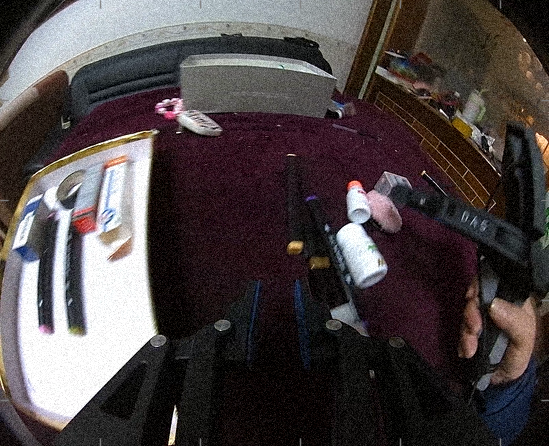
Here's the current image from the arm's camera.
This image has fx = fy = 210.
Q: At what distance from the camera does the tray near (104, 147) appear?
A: Around 19.6 cm.
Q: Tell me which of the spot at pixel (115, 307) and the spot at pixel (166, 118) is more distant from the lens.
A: The spot at pixel (166, 118).
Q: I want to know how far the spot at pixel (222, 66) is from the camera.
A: Around 25.7 cm.
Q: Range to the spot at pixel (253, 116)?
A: Around 34.0 cm.
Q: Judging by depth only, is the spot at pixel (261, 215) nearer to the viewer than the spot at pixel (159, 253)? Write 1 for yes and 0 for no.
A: 0
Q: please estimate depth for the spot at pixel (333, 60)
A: Around 120.8 cm.
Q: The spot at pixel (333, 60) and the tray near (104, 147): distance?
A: Around 174.7 cm.
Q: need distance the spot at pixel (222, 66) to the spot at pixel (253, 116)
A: Around 11.2 cm.
